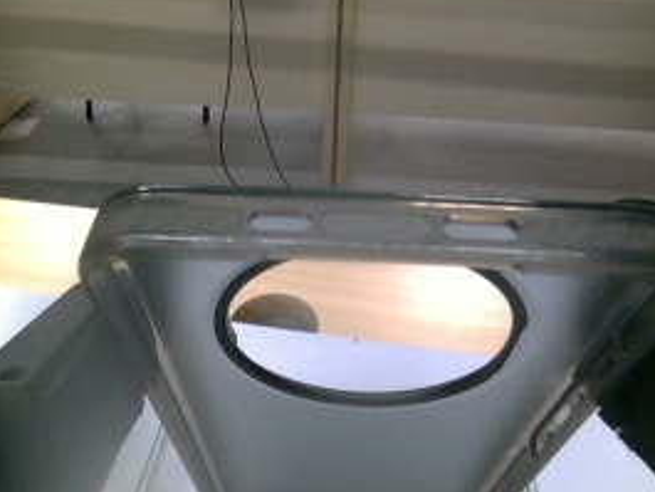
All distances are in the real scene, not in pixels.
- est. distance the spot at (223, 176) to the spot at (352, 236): 163.3 cm
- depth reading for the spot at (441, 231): 6.3 cm
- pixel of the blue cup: blue cup not found
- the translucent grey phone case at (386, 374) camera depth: 24.9 cm
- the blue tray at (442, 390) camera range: no blue tray in view
